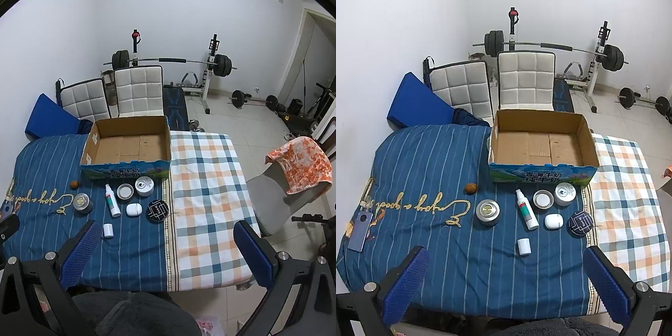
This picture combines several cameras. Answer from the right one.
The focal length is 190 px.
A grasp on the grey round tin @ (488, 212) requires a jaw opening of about 6.6 centimetres.
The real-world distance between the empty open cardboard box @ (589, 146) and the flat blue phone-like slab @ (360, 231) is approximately 83.2 centimetres.
